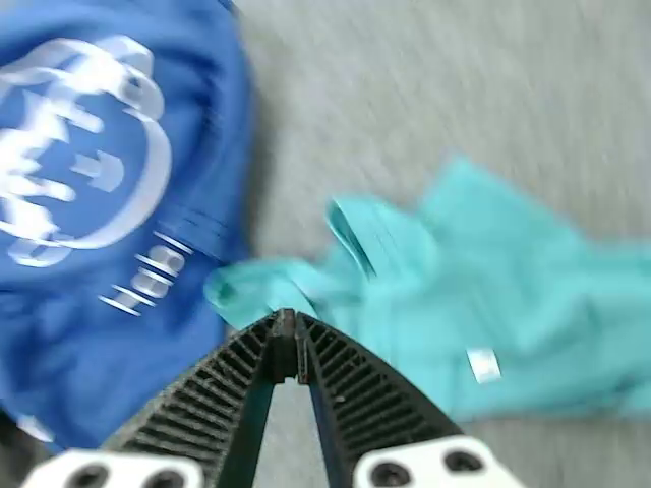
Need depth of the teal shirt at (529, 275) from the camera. ~0.279 m.
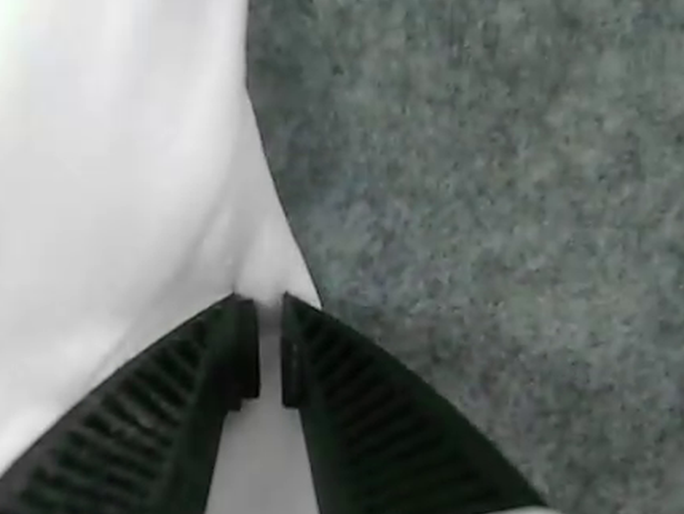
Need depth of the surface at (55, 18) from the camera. ~0.107 m.
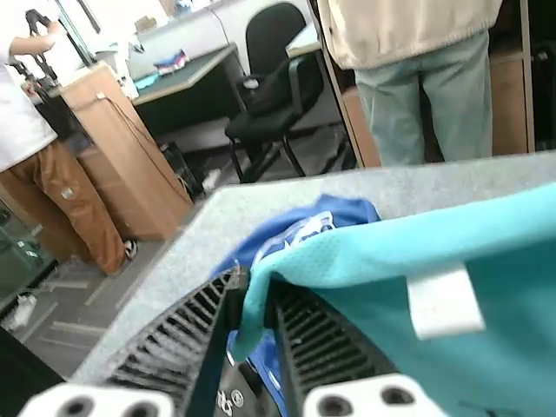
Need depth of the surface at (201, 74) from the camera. ~2.112 m.
